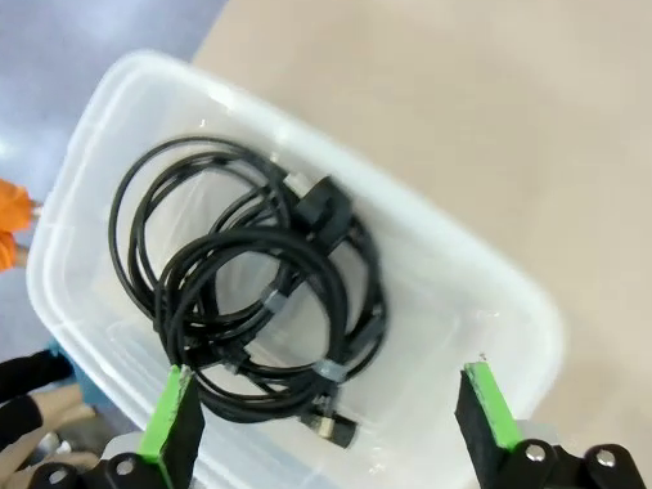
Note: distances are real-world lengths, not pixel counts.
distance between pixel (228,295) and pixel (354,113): 17 centimetres
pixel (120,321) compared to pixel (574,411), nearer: Pixel (574,411)
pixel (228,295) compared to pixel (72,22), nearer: Pixel (228,295)
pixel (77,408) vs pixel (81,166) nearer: Pixel (81,166)
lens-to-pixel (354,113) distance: 35 centimetres
